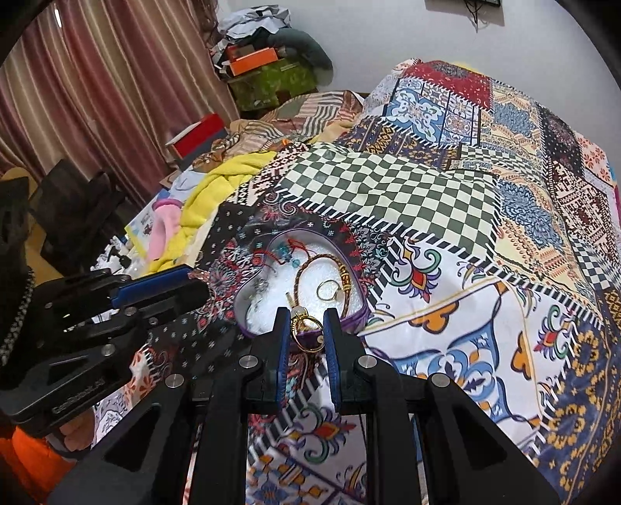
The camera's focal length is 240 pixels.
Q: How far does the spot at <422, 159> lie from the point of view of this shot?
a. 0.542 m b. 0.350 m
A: b.
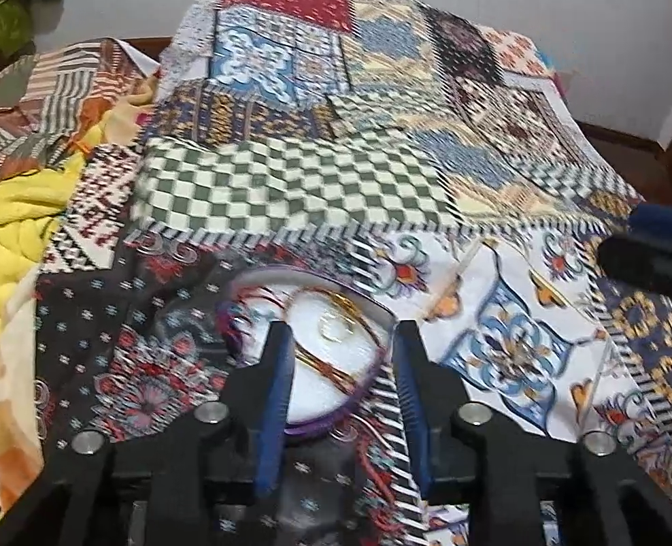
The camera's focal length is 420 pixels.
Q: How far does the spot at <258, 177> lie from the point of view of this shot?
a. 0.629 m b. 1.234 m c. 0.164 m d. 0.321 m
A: d.
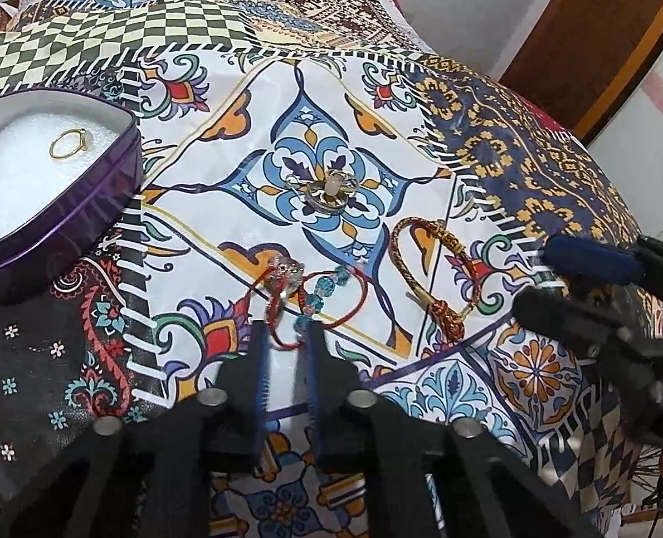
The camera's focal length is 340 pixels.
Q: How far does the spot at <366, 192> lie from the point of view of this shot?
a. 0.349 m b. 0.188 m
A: b.
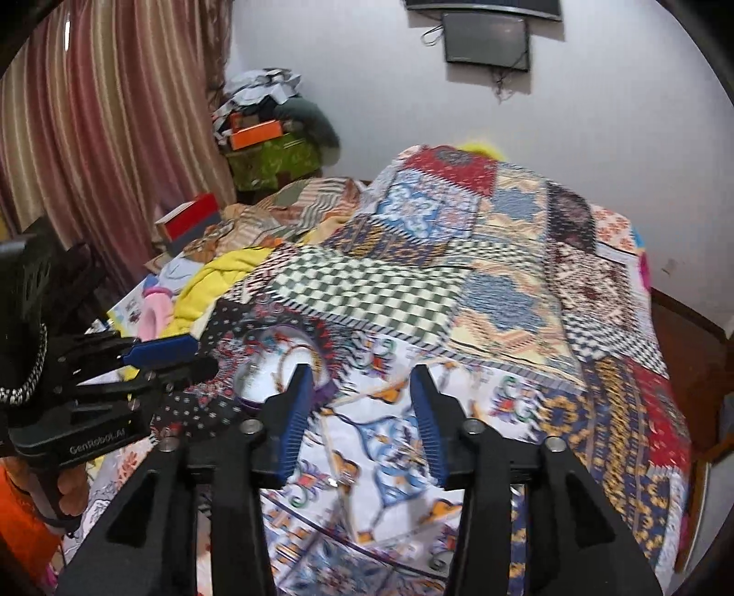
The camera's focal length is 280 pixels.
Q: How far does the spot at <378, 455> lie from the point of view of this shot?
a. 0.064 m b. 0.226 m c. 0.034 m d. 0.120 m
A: b.
